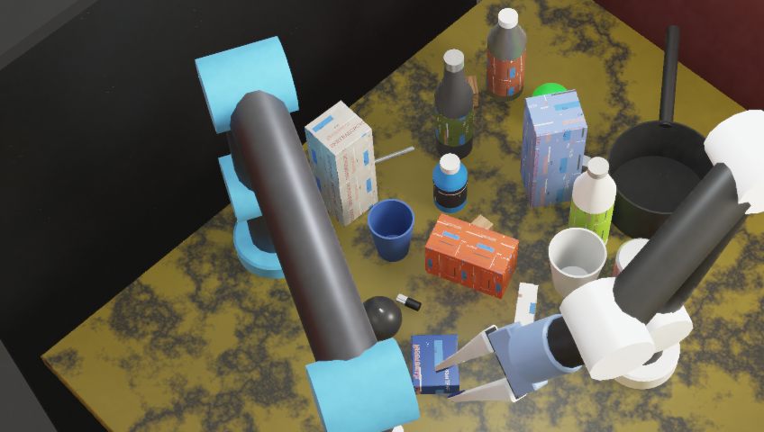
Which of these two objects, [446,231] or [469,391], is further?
[446,231]

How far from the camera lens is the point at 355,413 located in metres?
1.591

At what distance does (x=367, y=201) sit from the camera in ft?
7.278

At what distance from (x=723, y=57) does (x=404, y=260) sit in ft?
2.234

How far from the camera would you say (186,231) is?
8.238 ft

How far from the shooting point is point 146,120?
7.252ft

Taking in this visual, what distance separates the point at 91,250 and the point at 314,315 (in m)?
0.795

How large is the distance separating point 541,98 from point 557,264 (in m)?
0.253

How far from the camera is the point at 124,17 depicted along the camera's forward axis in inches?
79.34

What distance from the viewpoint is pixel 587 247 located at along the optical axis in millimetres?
2120

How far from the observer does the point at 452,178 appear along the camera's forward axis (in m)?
2.160

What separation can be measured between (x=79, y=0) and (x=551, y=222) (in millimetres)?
790

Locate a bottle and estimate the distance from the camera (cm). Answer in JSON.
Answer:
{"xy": [454, 108], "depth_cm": 216.1}

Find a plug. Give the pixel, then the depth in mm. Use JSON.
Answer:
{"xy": [408, 302], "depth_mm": 2137}

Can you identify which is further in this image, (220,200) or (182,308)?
(220,200)

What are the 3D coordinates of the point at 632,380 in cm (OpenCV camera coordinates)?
(35.9, 23.6, 203.6)

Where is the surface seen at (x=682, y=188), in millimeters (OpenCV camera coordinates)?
(471, -43, 2230)

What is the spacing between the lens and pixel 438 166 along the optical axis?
2.173 metres

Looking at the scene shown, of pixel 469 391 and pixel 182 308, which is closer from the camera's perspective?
pixel 469 391
